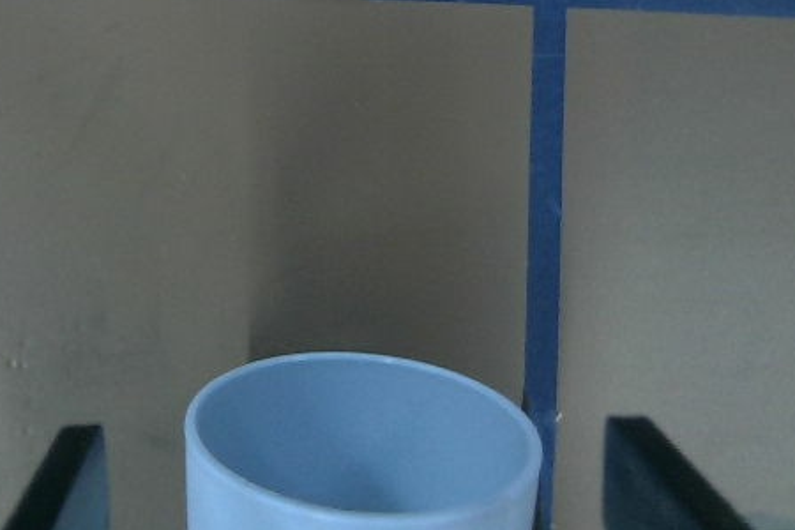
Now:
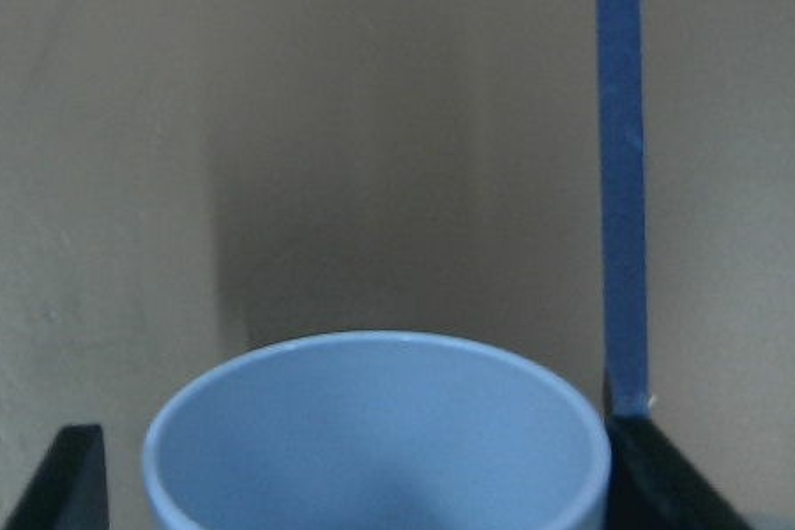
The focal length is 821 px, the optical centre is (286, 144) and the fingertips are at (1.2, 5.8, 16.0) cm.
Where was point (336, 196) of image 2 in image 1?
[321, 241]
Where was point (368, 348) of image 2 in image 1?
[345, 365]
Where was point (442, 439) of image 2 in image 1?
[400, 440]
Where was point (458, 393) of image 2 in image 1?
[415, 402]
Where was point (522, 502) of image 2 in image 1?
[461, 491]
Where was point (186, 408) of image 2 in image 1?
[211, 398]
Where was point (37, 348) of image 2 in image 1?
[67, 356]
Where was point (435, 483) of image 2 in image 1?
[392, 476]
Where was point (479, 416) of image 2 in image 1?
[430, 422]
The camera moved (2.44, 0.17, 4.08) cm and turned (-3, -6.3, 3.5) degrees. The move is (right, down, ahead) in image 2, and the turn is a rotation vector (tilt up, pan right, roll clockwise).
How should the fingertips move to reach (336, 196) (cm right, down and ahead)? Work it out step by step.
Same point in image 1: (321, 241)
Lens distortion: small
Without the rotation = (321, 241) rotated by (3, 6.3, -3.5) degrees = (416, 193)
Disparity in x = 416 - 336 = 80 px
Pixels from centre = 416 - 286 = 130 px
Depth = (focal length * move right - pixels from centre * move ahead) / disparity = (821 * 2.44 - 130 * 4.08) / 80 = (2003.24 - 530.4) / 80 = 1472.84 / 80 = 18.4 cm
Right of the camera = (x - centre x) * depth / focal length = (336 - 286) * 18.4 / 821 = 1.1 cm
Down from the camera = (y - centre y) * depth / focal length = (196 - 144) * 18.4 / 821 = 1.2 cm
Offset = (right, down, depth) - fingertips = (1.1, 1.2, 18.4) - (1.2, 5.8, 16.0) = (-0.1, -4.6, 2.4) cm
Between the fingers? no
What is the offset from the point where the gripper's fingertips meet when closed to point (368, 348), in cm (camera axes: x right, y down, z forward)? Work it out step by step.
Same point in image 1: (345, 365)
Lens distortion: small
Without the rotation = (345, 365) rotated by (3, 6.3, -3.5) degrees = (448, 316)
Disparity in x = 448 - 368 = 80 px
Pixels from centre = 448 - 286 = 162 px
Depth = (focal length * move right - pixels from centre * move ahead) / disparity = (821 * 2.44 - 162 * 4.08) / 80 = (2003.24 - 660.96) / 80 = 1342.28 / 80 = 16.8 cm
Right of the camera = (x - centre x) * depth / focal length = (368 - 286) * 16.8 / 821 = 1.7 cm
Down from the camera = (y - centre y) * depth / focal length = (348 - 144) * 16.8 / 821 = 4.2 cm
Offset = (right, down, depth) - fingertips = (1.7, 4.2, 16.8) - (1.2, 5.8, 16.0) = (0.5, -1.6, 0.8) cm
Between the fingers? maybe
